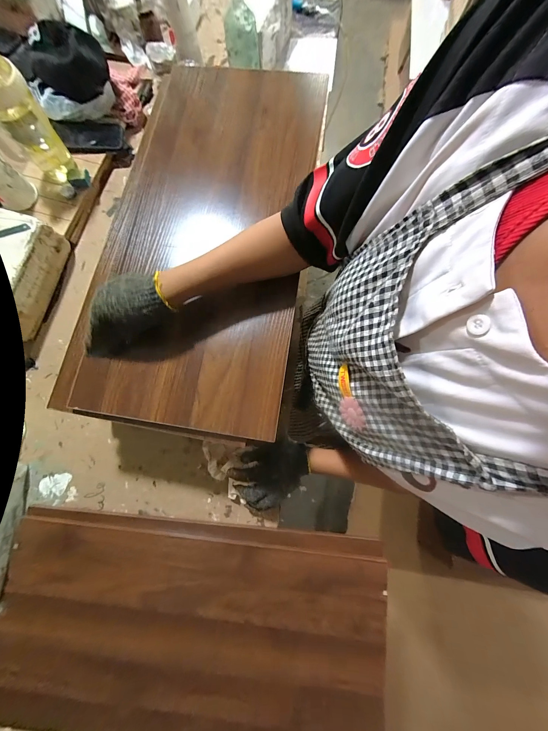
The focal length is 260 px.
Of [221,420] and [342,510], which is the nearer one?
[221,420]

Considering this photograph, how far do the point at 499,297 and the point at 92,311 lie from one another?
0.430m

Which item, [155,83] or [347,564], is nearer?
[347,564]

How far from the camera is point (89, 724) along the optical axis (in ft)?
1.394

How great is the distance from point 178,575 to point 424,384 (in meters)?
0.548

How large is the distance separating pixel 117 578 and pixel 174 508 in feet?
0.493

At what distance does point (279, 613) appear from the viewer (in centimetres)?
46.9

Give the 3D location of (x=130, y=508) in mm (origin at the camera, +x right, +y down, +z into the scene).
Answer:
(-295, 293, 529)

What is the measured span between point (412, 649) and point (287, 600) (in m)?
1.439

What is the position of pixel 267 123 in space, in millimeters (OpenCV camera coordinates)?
(-14, -473, 504)

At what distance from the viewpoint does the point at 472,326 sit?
0.163m

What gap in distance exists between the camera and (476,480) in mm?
192

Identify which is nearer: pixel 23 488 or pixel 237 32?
pixel 23 488

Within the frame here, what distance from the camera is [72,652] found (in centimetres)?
45.6

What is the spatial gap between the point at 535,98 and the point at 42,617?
89.5 cm

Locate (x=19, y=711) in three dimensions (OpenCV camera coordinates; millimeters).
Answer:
(-439, 597, 444)

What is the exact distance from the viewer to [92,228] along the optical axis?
0.684m

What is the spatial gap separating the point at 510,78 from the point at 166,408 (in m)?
0.443

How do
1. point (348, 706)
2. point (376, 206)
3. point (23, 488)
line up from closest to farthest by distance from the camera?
point (376, 206) < point (348, 706) < point (23, 488)

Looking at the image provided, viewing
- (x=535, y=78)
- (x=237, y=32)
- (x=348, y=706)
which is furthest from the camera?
(x=237, y=32)

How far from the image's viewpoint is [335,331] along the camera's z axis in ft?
0.997

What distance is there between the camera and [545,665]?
133.2 centimetres

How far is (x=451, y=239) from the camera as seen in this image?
174mm
